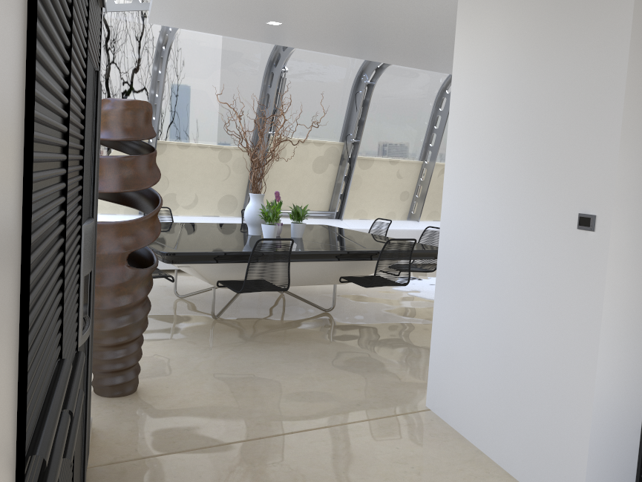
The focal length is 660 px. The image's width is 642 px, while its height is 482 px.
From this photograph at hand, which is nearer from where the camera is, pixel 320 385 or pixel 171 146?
pixel 320 385

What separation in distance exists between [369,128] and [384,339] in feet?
16.4

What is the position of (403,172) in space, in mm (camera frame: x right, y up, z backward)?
(1350, 1121, -10788)

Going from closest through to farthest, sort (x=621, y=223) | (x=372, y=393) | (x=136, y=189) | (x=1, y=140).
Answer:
1. (x=1, y=140)
2. (x=621, y=223)
3. (x=136, y=189)
4. (x=372, y=393)

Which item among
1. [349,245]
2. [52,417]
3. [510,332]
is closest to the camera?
[52,417]

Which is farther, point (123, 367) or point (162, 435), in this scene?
point (123, 367)

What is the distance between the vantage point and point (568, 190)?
9.86 feet

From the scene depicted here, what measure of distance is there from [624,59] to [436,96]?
26.4 ft

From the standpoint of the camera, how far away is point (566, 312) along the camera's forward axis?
300 centimetres

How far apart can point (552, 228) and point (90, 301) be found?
2.08m

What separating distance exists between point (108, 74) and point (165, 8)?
7.18 feet

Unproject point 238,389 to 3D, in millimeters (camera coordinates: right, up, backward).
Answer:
(-546, -982, -4374)

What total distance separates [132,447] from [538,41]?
9.49 feet

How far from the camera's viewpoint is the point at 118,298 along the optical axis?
13.0 feet

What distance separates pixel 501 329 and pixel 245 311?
3654mm

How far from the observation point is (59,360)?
147cm

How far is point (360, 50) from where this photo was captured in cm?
765

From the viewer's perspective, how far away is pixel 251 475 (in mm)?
3177

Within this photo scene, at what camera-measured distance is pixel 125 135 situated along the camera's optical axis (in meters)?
3.85

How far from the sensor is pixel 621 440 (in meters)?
2.90

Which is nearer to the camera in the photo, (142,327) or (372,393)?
(142,327)

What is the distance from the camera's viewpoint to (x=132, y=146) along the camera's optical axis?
4209mm

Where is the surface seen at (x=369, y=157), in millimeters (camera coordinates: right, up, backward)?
(769, 1306, -10319)
